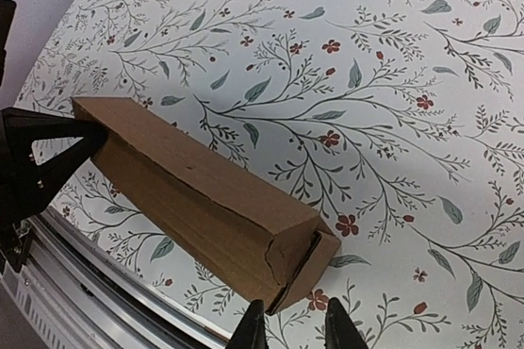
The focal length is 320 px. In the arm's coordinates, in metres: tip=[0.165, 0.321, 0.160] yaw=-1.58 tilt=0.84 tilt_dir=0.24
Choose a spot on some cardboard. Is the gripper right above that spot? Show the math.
Cardboard: pixel (285, 246)
Spot straight below the gripper: (346, 282)
Gap right in the image ≈ -0.011 m
Gap up in the image ≈ 0.023 m
Image right, in the arm's axes = (cos(yaw), sin(yaw)) = (cos(-1.58), sin(-1.58)) = (-0.009, -1.000)
Image up, in the arm's axes = (-sin(yaw), cos(yaw)) = (1.000, -0.009)
Move = gap right * image right + gap up * image up = -0.011 * (-0.009, -1.000) + 0.023 * (1.000, -0.009) = (0.023, 0.011) m
Goal = tip + move = (0.165, 0.321) + (0.023, 0.011) = (0.188, 0.332) m
Length of the move = sqrt(0.023^2 + 0.011^2) = 0.025 m
Lined up (within 0.02 m)? 0.025 >= 0.02, so no
